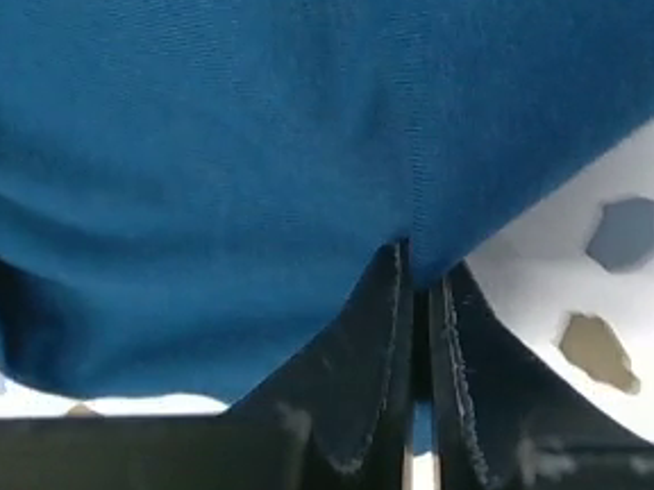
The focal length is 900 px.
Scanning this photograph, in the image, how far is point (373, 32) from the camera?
13.6cm

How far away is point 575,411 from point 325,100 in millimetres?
78

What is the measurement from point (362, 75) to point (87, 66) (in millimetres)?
51

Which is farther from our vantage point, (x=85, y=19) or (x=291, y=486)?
(x=85, y=19)

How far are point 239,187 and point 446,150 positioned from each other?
4.0 centimetres

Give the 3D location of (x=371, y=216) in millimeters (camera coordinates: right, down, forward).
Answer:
(8, -5, 153)

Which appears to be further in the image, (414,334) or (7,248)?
(7,248)

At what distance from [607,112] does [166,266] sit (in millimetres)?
88

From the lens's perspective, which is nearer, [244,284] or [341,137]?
[341,137]

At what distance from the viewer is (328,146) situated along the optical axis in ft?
0.49

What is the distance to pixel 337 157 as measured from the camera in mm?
149

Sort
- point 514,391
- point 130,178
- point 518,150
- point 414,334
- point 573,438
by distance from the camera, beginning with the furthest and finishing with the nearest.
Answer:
1. point 130,178
2. point 518,150
3. point 414,334
4. point 514,391
5. point 573,438

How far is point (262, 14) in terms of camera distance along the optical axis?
5.50 inches

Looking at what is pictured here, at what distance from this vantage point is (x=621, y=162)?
0.453ft

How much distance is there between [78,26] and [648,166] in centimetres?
9.8

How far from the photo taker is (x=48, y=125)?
0.552 ft

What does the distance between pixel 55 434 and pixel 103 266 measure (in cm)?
14.7

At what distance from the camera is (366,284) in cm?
12.5

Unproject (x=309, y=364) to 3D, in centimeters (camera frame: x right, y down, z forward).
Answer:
(-0.2, 1.2, 9.6)

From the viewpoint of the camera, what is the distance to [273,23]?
0.14 meters

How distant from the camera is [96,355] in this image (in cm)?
19.5

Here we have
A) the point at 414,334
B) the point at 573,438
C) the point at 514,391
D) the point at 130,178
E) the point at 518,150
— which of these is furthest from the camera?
the point at 130,178

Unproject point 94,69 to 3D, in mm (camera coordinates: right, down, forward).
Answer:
(-40, -31, 158)
